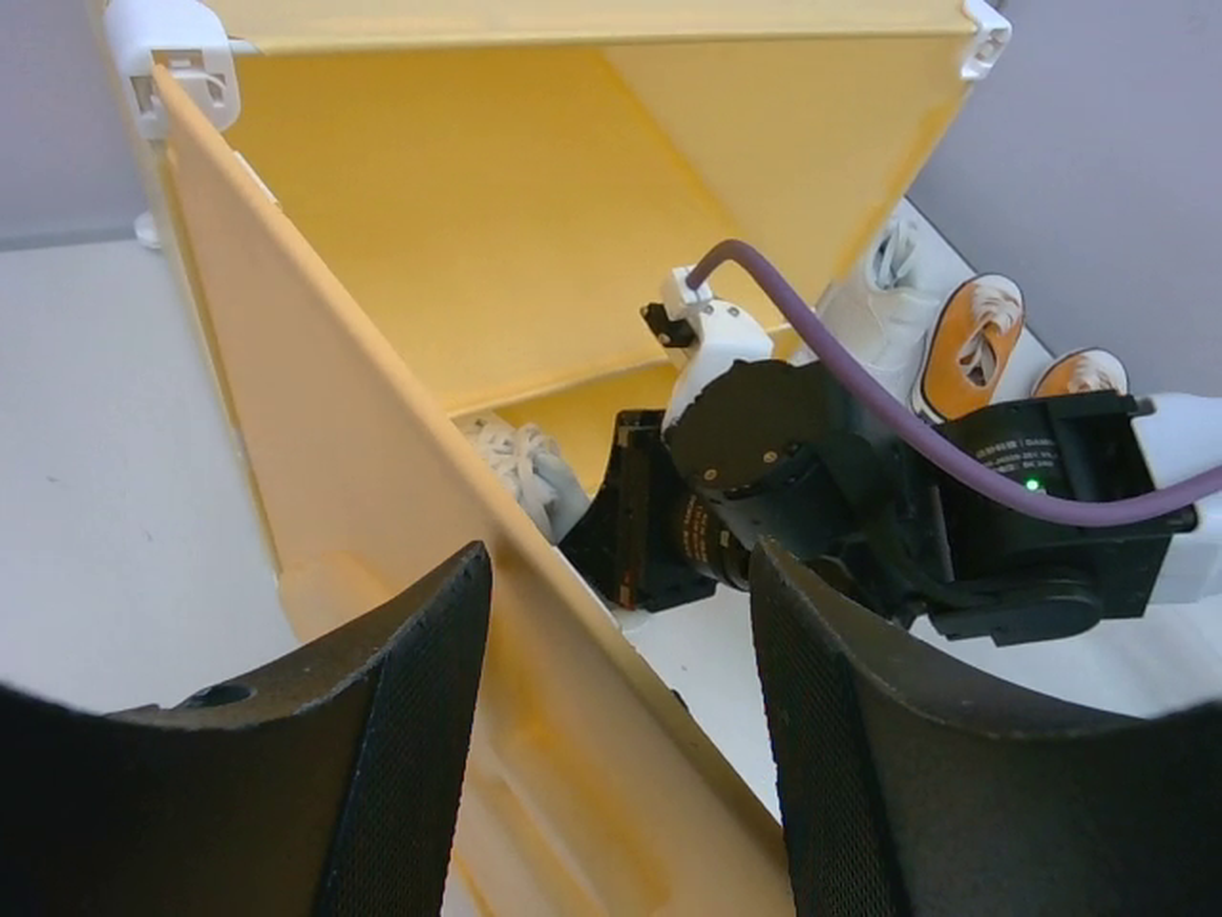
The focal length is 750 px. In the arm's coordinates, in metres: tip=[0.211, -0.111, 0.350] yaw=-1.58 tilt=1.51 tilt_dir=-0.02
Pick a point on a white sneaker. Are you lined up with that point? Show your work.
White sneaker: at (524, 457)
Where the gripper would land if lowered straight down: (490, 845)
Offset right in the picture ≈ -0.009 m (measured in the arm's xy plane; from this camera angle, the point appears right of the landing spot)
Offset up in the picture ≈ 0.173 m
Picture right, in the arm's axes = (cos(yaw), sin(yaw)) = (cos(-1.58), sin(-1.58)) = (-0.009, -1.000)
Picture up, in the arm's axes = (-sin(yaw), cos(yaw)) = (1.000, -0.009)
Move = offset right × picture right + offset up × picture up = -0.009 × (-0.009, -1.000) + 0.173 × (1.000, -0.009) = (0.173, 0.007) m
Goal = tip + move = (0.211, -0.111) + (0.173, 0.007) = (0.384, -0.104) m
Distance to move = √(0.173² + 0.007²) = 0.173 m
Lined up (within 0.02 m)? 0.173 ≥ 0.02, so no
